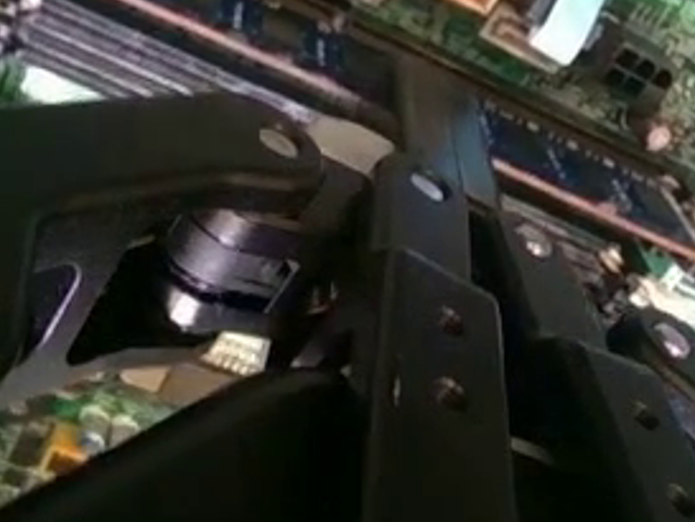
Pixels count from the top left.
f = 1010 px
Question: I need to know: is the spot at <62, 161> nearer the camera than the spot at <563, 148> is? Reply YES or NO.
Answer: YES

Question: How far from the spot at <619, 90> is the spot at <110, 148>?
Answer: 11.8 centimetres

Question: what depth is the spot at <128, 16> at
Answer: 16.9 centimetres

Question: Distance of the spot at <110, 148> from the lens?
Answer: 9.8 centimetres

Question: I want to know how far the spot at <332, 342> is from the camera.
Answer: 10.2 centimetres

